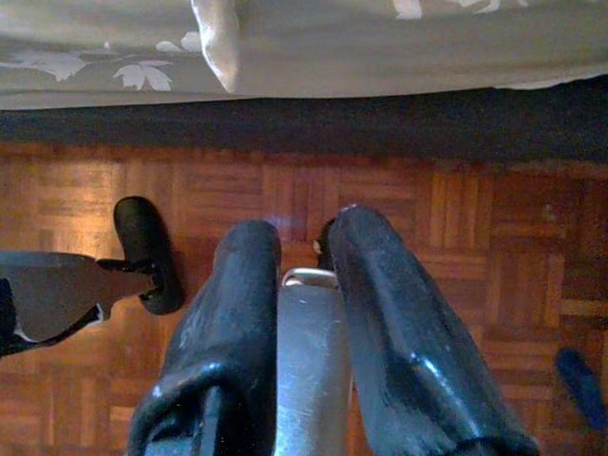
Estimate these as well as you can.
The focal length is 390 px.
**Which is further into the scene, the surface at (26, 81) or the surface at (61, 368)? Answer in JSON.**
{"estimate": "surface at (61, 368)"}

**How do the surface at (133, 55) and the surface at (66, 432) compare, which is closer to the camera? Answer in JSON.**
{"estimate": "surface at (133, 55)"}

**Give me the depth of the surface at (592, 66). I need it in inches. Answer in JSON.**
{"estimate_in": 12.7}

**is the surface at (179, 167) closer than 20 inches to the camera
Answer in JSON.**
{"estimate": false}

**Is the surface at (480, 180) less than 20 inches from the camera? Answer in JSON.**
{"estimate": false}

